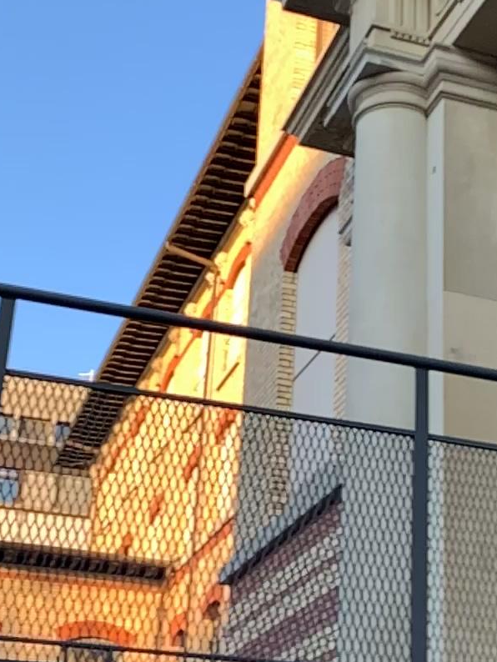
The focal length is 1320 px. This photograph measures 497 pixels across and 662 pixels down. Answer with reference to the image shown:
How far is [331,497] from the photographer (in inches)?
129

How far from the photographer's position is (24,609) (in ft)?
9.70

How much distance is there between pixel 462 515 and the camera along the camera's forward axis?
3.32m

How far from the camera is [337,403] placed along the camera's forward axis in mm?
3348

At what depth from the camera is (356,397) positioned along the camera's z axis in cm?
336

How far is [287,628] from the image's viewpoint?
10.3 feet
